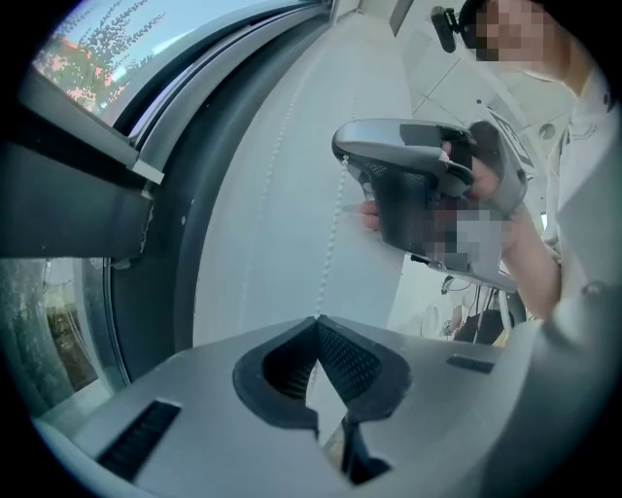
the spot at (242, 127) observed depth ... 5.4 in.
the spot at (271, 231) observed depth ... 5.9 in.
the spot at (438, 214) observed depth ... 3.5 in.
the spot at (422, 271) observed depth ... 68.4 in.
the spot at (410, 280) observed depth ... 67.6 in.
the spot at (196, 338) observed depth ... 5.2 in.
